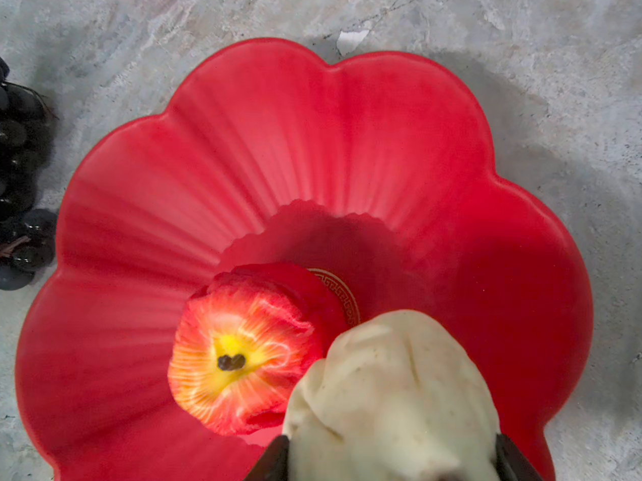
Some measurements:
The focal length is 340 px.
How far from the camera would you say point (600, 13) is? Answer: 6.7 inches.
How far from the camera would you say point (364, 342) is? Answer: 3.4 inches.
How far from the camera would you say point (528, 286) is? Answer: 4.9 inches.
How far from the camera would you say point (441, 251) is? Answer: 6.5 inches.
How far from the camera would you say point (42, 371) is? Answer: 7.5 inches.
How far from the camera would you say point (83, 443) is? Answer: 7.1 inches.
